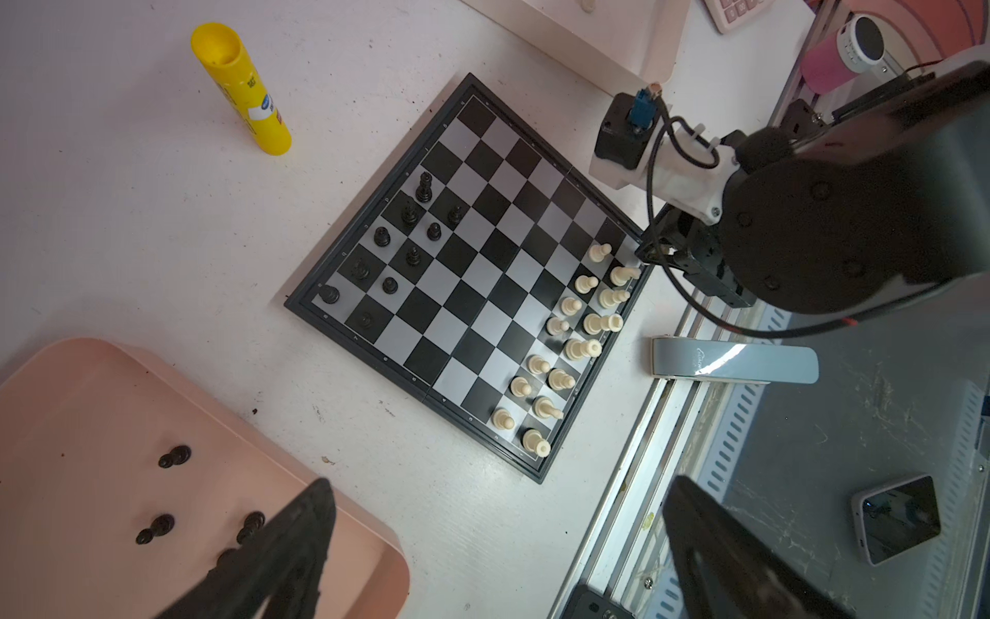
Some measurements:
What depth would a depth sensor at the camera report for the pink tray @ (98, 409) in cm? Tell me briefly. Answer: Around 23.7 centimeters.
What depth would a depth sensor at the camera report for the board @ (451, 334) in cm? Tell me briefly. Answer: Around 29.0 centimeters.
What depth would a depth sensor at the camera report for the yellow glue stick @ (218, 48) in cm? Tell me briefly. Answer: Around 19.9 centimeters.
Need the left-right offset of the yellow glue stick @ (218, 48) wrt the fingertips. Give it in cm. Tell me briefly. Answer: 15.8 centimeters left, approximately.
Which one, up or down in the camera frame, makes the tool point straight at the yellow glue stick @ (218, 48)? Answer in a sentence. Answer: Move up in the image.
